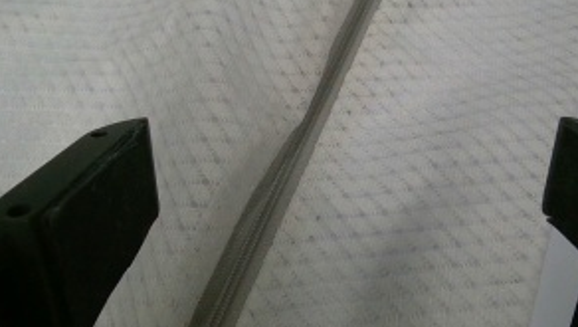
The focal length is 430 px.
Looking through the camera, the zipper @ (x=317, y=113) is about 15.5 centimetres away.
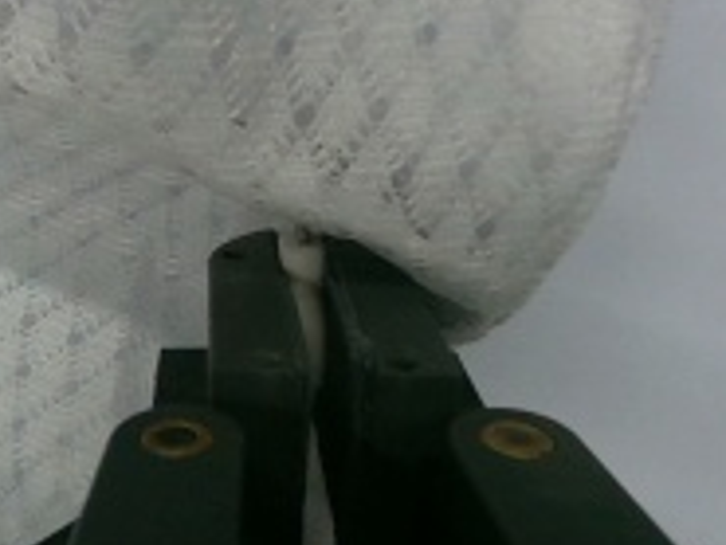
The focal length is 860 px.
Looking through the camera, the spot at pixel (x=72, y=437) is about 11.0 centimetres away.
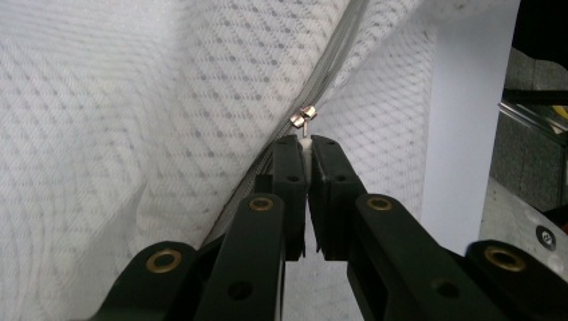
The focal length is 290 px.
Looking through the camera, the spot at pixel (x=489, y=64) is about 19.8 centimetres away.
